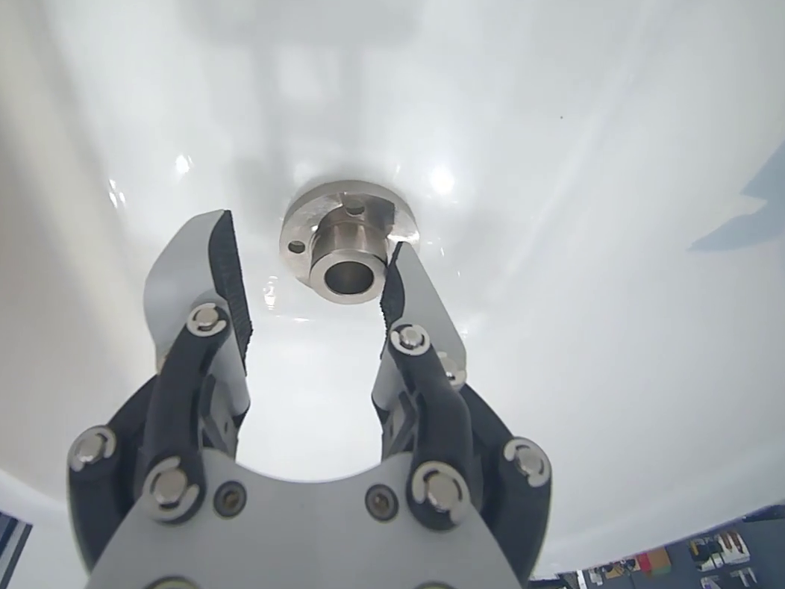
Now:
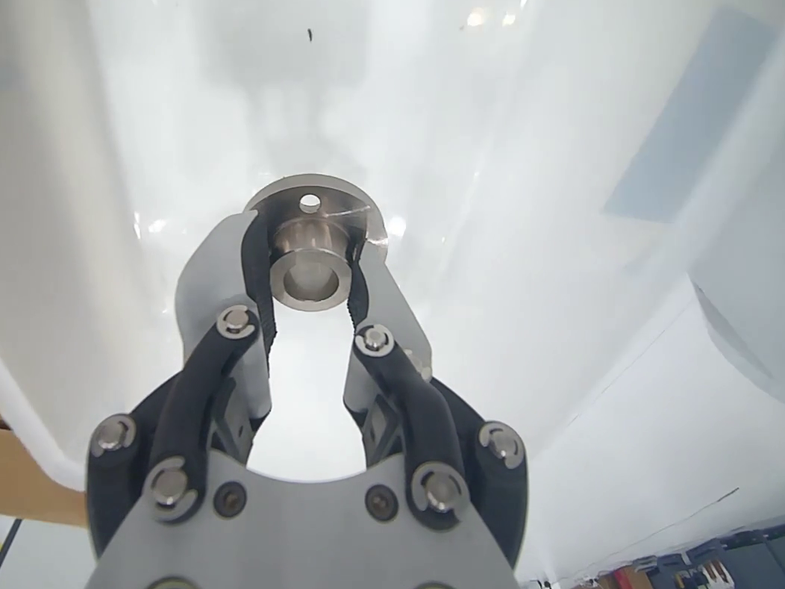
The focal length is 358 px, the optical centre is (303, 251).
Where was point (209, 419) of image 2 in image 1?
on the gripper
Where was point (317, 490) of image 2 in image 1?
on the gripper
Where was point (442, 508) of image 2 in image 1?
on the gripper
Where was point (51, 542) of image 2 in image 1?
hidden
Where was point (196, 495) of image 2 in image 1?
on the gripper
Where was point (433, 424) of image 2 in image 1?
on the gripper
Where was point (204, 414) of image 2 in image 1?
on the gripper
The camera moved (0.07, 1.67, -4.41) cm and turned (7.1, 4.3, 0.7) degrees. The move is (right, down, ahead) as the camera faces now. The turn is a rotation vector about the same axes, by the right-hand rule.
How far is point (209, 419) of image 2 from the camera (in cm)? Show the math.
In image 1: it moves with the camera, so can't triangulate
Depth by eye ≈ 6.9 cm
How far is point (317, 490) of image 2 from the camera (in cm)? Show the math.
In image 1: it moves with the camera, so can't triangulate
Depth by eye ≈ 6.2 cm
